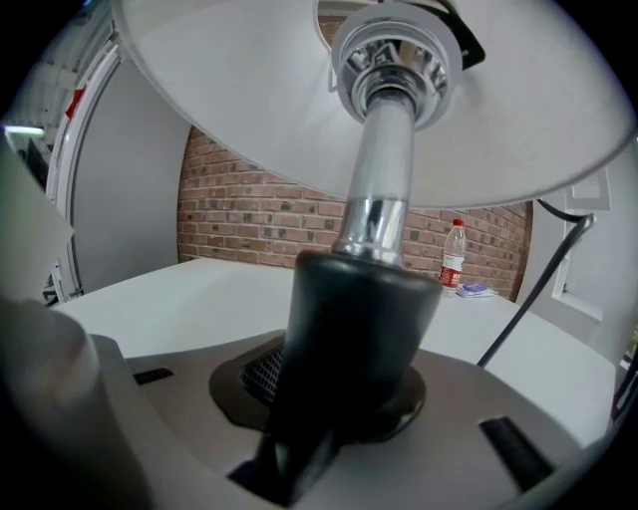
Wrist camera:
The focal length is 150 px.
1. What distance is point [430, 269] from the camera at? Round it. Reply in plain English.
The camera is 61 centimeters from point [430, 269].
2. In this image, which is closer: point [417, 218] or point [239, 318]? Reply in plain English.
The closer one is point [239, 318].
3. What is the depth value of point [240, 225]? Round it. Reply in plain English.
The depth is 63 centimeters.
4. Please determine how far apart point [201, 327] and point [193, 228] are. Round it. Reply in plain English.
Roughly 72 centimeters.
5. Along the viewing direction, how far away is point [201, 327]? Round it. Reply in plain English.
It's 18 centimeters away.
